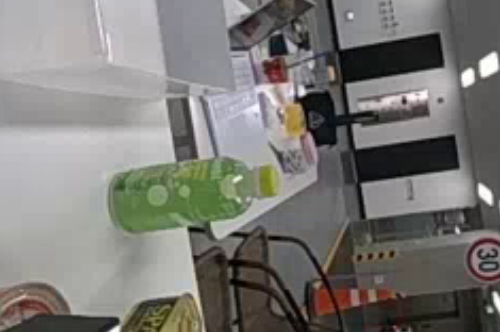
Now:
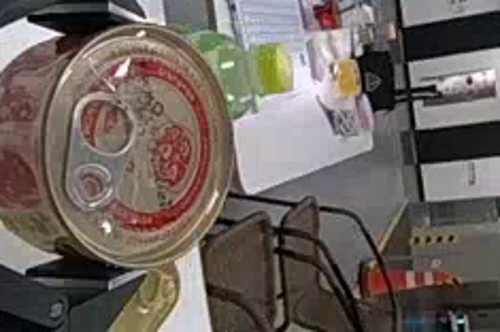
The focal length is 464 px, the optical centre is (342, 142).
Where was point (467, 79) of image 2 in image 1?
[401, 99]
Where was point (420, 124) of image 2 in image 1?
[359, 144]
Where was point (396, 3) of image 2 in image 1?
[332, 26]
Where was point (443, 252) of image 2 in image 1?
[385, 268]
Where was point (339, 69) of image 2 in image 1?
[285, 113]
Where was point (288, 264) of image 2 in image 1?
[242, 293]
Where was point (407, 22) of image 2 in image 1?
[343, 45]
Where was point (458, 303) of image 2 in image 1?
[402, 316]
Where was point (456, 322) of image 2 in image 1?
out of view
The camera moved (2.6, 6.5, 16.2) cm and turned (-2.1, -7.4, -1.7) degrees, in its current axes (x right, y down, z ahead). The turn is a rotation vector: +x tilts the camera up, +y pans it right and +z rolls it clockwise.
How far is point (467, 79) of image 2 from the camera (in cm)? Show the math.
Same point in image 1: (401, 99)
Lens distortion: small
With the camera's turn undone = (401, 99) rotated by (2.1, 7.4, 1.7) degrees = (465, 83)
Disparity in y = 83 - 79 = 4 px, too small to triangulate
Estimated depth ≈ 787.6 cm
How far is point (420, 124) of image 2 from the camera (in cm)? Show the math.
Same point in image 1: (359, 144)
Lens distortion: small
With the camera's turn undone = (359, 144) rotated by (2.1, 7.4, 1.7) degrees = (420, 128)
Disparity in y = 128 - 124 = 4 px, too small to triangulate
Estimated depth ≈ 806.9 cm
